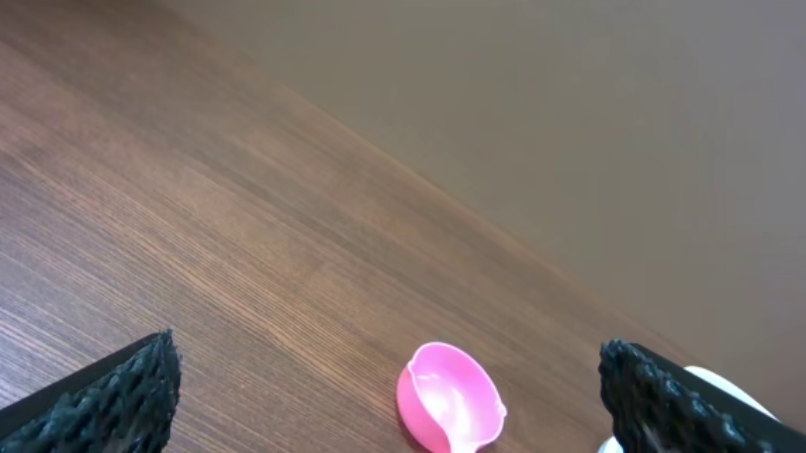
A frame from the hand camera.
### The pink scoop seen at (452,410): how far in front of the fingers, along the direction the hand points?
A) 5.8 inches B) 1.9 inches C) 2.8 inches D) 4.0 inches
A

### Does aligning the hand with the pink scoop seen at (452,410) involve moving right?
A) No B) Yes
B

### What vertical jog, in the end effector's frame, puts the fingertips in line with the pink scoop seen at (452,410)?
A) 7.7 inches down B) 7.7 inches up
A

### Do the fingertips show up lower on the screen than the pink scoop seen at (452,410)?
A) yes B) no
B

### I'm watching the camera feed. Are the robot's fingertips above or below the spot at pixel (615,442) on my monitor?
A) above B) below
A

